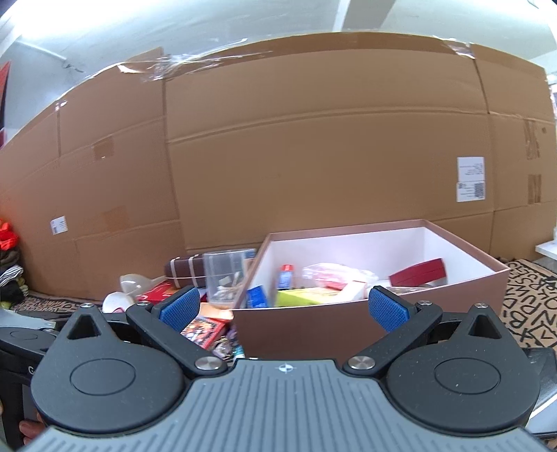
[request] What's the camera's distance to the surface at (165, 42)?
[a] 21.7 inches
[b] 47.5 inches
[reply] b
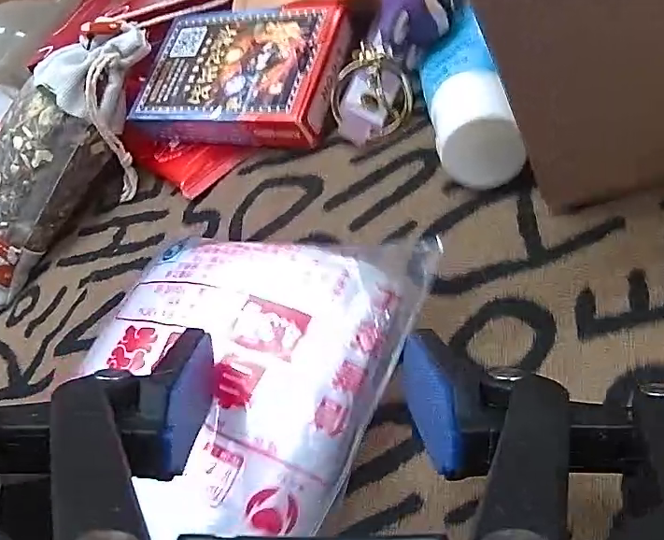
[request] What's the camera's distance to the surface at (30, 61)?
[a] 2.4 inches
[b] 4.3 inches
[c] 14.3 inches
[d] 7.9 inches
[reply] c
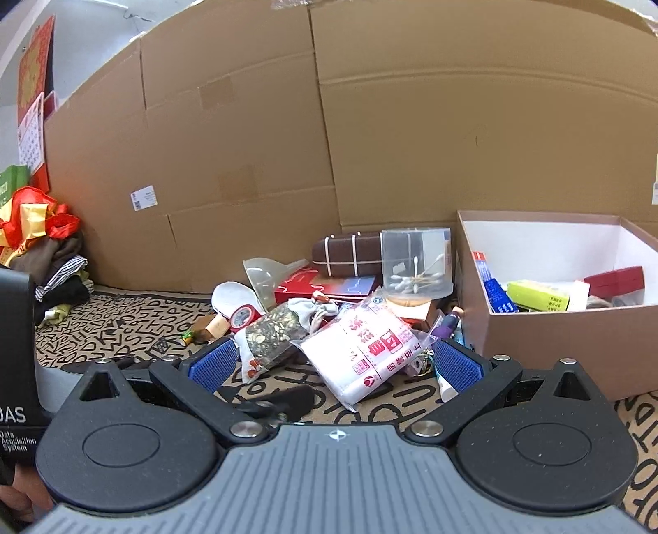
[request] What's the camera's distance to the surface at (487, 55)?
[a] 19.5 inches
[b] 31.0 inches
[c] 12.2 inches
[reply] c
